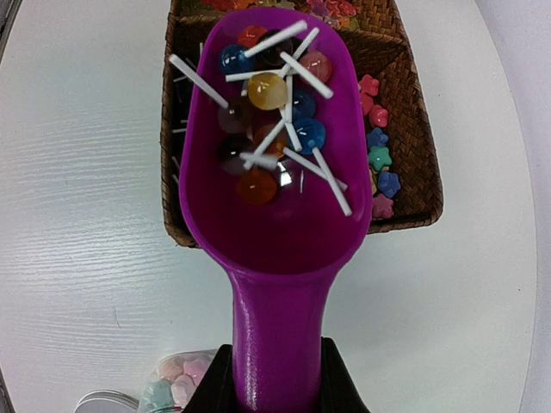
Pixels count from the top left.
### Relative to the magenta scoop at [275, 215], how far back does pixel [420, 178] sit? Roughly is fine.
approx. 4 inches

### Under 7 inches from the camera, pixel [417, 372]?
no

### Camera-to-pixel [405, 207] range? Roughly is fine.
approx. 9 inches

### hey which is further back, pixel [469, 395] or pixel [218, 55]
pixel [469, 395]

### Could you check if pixel [372, 163] is closer to the camera than 7 inches?
no

### Now find how far pixel [405, 207] is from the magenta scoop at [275, 215]. Roughly is fine.
approx. 7 inches

### Give me the depth of pixel [459, 287]. Roughly is fine.
approx. 11 inches

